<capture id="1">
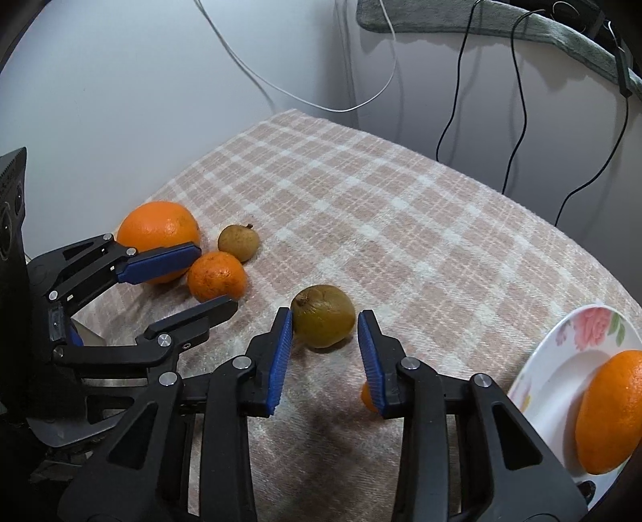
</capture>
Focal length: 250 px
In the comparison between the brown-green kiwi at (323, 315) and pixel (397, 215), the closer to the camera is the brown-green kiwi at (323, 315).
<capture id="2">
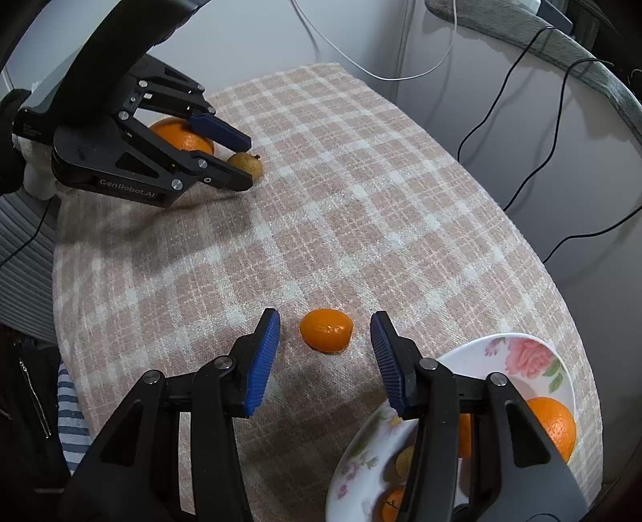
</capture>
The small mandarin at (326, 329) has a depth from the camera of 12.3 centimetres.
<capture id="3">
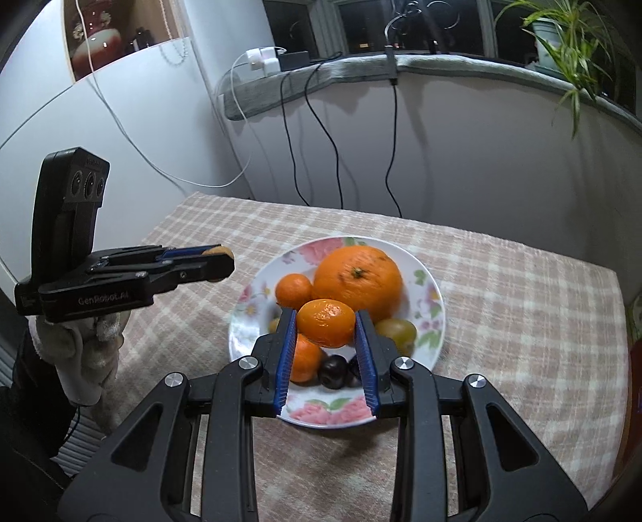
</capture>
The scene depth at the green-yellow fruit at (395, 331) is 15.5 centimetres.
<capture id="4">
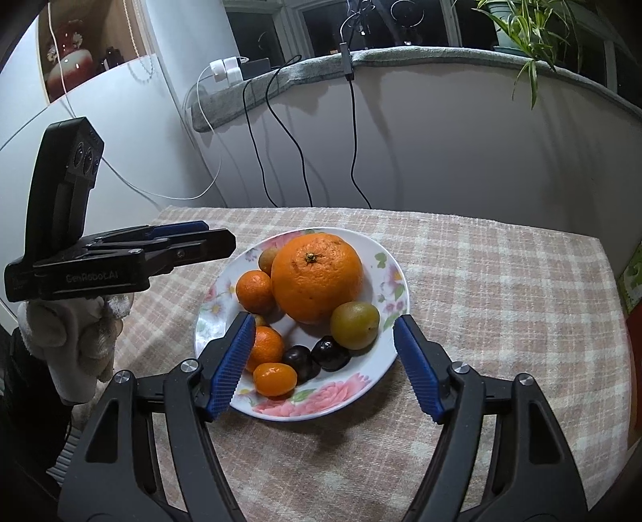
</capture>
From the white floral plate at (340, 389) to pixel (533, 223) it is 48.9 centimetres.
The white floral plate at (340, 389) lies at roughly 13.5 centimetres from the camera.
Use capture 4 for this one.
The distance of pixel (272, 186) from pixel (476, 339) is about 53.4 centimetres.
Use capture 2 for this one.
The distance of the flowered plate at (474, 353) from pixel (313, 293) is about 10.1 centimetres.
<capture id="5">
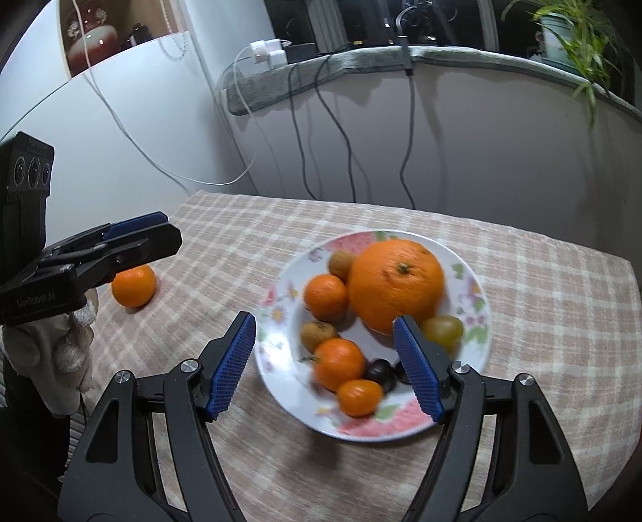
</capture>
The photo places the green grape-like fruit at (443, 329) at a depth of 13.7 centimetres.
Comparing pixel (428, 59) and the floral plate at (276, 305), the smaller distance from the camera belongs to the floral plate at (276, 305).
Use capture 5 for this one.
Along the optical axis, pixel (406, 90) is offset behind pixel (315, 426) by 19.7 centimetres.
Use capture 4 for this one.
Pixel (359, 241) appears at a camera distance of 21.9 centimetres.
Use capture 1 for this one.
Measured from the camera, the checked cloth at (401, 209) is 18.0 centimetres away.
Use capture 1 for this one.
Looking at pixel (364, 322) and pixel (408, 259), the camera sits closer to pixel (364, 322).
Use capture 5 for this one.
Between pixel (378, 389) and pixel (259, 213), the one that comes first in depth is pixel (378, 389).
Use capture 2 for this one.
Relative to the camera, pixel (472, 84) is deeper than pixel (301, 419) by 15.1 centimetres.
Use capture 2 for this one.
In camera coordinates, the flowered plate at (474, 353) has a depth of 10.4 centimetres.
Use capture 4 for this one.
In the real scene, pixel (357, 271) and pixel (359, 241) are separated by 4.9 centimetres, point to point.
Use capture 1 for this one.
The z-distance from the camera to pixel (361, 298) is 14.4 centimetres.
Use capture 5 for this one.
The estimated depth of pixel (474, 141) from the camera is 32.3 centimetres.
